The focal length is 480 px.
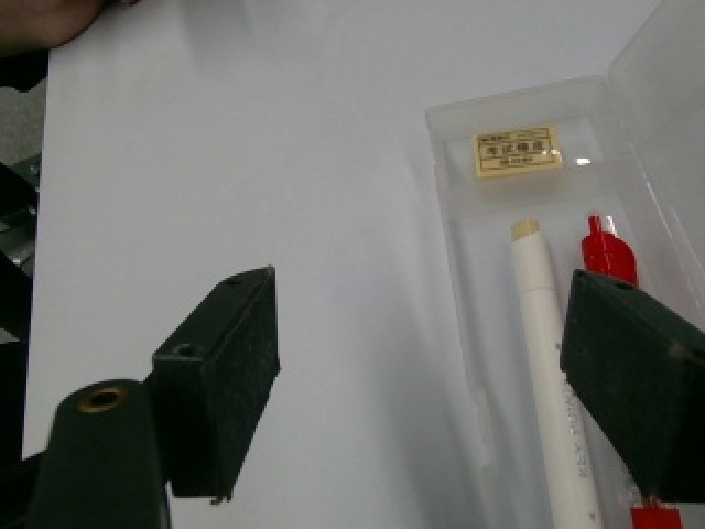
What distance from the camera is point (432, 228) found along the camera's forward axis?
0.19m

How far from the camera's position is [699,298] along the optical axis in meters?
0.15

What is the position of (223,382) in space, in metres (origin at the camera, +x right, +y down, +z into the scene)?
(-0.019, 0.018, 0.073)

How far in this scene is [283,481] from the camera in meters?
0.16

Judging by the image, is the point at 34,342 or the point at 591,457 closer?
the point at 591,457

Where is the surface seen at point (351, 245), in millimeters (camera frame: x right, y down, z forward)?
(0, -8, 198)

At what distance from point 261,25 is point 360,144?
12.1cm

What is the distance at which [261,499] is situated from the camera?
16.1 centimetres

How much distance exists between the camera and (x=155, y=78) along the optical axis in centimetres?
28.5

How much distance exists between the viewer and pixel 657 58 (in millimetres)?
162

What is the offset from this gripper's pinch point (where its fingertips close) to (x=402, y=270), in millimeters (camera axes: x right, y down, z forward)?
(6, -4, 75)

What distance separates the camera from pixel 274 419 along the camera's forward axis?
0.17 meters

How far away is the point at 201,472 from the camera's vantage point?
72 millimetres

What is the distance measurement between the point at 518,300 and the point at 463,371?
0.101ft

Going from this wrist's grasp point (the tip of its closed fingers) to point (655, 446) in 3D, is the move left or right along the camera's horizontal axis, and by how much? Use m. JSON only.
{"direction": "right", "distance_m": 0.032}

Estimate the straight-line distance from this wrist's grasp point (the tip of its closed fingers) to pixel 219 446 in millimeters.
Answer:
56

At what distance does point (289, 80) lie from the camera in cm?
25.5

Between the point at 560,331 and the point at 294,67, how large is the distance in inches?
7.65

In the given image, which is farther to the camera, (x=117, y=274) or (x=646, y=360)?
(x=117, y=274)

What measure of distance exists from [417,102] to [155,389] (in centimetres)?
19.3

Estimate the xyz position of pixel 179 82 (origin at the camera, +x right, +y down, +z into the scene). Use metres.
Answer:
(-0.098, -0.104, 0.277)

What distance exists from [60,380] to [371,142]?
167 millimetres

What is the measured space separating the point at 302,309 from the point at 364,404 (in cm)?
4.5

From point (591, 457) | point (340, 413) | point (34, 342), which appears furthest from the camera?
point (34, 342)

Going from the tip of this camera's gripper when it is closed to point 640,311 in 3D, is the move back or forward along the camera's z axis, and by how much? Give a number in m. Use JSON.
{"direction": "back", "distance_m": 0.035}

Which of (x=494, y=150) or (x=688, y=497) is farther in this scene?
(x=494, y=150)

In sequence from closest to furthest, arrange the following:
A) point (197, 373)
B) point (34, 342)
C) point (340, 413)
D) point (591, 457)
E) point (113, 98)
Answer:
point (197, 373) < point (591, 457) < point (340, 413) < point (34, 342) < point (113, 98)
